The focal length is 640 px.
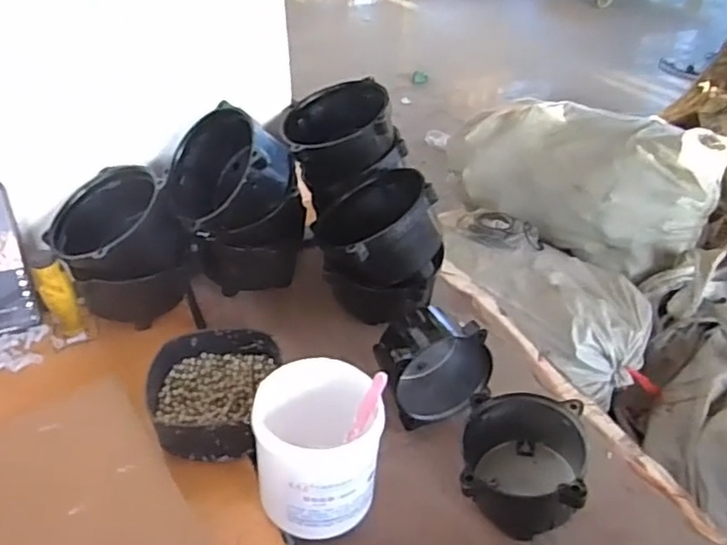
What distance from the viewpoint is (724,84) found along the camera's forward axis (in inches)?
77.43

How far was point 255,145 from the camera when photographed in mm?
616

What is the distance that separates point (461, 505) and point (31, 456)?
1.212ft

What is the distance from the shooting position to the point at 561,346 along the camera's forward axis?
1339 millimetres

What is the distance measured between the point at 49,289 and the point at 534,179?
1.380m

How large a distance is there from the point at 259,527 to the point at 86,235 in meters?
0.383

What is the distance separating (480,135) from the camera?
186.5 cm

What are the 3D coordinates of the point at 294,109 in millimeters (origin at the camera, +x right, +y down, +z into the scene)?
(-83, -196, 769)

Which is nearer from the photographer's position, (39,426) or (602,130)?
(39,426)

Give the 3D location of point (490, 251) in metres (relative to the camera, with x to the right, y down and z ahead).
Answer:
(0.326, -0.053, 1.651)

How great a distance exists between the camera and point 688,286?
1.427 m

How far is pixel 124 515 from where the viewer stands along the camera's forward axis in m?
0.494

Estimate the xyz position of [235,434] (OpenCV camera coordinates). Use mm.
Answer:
(-109, 137, 540)

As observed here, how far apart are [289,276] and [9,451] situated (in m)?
0.346

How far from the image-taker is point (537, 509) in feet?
1.550

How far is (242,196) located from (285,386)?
0.715ft

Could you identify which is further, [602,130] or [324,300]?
[602,130]

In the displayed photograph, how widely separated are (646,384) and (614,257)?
0.353 m

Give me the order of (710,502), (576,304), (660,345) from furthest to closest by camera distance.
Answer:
(660,345), (576,304), (710,502)

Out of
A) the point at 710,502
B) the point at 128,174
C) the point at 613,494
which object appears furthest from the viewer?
the point at 710,502

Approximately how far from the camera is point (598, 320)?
135.0 centimetres

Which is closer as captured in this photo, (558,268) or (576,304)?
(576,304)

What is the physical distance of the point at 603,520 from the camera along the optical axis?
52.3cm
